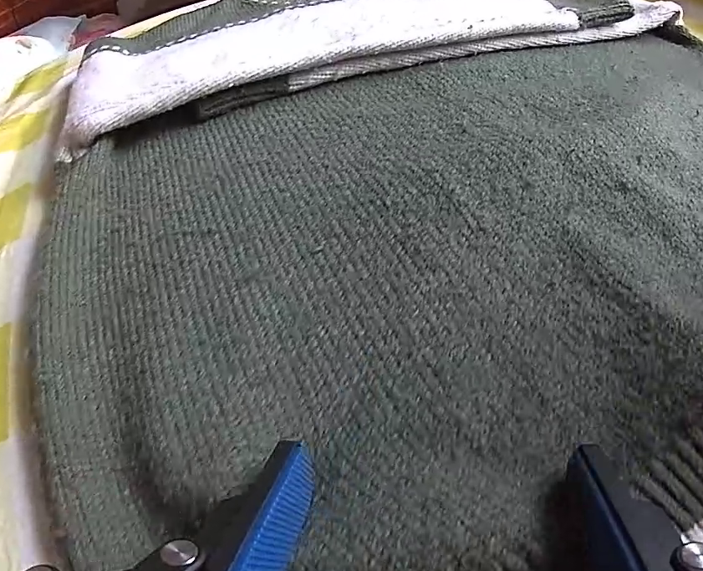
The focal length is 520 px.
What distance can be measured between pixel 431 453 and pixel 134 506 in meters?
0.08

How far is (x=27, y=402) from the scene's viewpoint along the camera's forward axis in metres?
0.15

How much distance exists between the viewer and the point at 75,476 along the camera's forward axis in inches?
4.72

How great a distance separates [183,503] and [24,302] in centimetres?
12.8

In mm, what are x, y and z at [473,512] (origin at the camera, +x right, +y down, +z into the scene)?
(27, 52, 108)

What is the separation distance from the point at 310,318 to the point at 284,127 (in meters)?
0.11

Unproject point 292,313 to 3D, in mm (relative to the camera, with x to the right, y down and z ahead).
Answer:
(-18, 8, 153)

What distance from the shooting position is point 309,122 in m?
0.23

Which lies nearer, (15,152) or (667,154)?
(667,154)

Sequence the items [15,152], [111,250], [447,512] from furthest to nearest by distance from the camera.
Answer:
1. [15,152]
2. [111,250]
3. [447,512]

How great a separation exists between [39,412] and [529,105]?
234 millimetres

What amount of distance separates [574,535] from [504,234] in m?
0.10

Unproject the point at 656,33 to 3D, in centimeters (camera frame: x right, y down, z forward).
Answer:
(21.3, -19.1, 29.5)

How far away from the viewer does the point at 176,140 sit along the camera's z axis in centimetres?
23.2

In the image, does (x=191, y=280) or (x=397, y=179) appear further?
(x=397, y=179)

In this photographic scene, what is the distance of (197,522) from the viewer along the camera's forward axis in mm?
112

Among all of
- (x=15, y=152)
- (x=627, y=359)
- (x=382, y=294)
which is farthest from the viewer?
(x=15, y=152)

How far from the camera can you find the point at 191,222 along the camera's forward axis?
187 millimetres

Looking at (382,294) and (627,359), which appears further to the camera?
(382,294)

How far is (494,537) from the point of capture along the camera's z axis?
10.3 centimetres

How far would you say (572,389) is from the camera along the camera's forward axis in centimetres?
12.5

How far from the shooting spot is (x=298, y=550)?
0.351 ft

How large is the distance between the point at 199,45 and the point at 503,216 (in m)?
0.22
